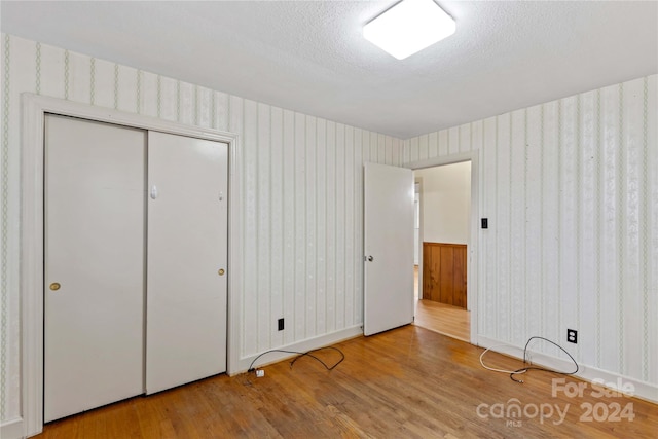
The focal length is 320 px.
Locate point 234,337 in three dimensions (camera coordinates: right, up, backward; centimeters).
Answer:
(-78, -99, -265)

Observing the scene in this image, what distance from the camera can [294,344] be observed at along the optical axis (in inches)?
119

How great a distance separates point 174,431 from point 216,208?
1524 millimetres

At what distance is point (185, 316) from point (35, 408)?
3.05ft

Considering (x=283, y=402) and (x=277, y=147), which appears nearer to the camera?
(x=283, y=402)

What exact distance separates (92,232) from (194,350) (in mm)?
1140

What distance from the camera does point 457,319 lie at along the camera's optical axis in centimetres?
416

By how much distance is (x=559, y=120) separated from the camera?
2.69 meters

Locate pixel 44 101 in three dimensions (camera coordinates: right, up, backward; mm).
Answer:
(-1689, 702, -1891)

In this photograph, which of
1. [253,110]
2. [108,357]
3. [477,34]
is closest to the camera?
[477,34]

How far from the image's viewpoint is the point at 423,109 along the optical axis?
9.74 ft

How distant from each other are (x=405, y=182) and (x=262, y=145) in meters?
1.89

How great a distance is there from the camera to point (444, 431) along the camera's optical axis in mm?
1932

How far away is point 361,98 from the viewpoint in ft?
8.86

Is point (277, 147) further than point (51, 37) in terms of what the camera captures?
Yes

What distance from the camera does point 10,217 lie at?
1819mm

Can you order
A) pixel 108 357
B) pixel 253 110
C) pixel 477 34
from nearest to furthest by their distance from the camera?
pixel 477 34 < pixel 108 357 < pixel 253 110

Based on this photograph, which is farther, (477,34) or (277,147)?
(277,147)

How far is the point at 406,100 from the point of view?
2748 millimetres

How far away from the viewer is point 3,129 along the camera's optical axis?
5.89 feet

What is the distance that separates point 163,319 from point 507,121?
11.3 feet

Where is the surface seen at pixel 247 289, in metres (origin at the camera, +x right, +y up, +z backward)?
(-0.70, -0.60, -2.74)

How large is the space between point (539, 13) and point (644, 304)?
2.18 meters
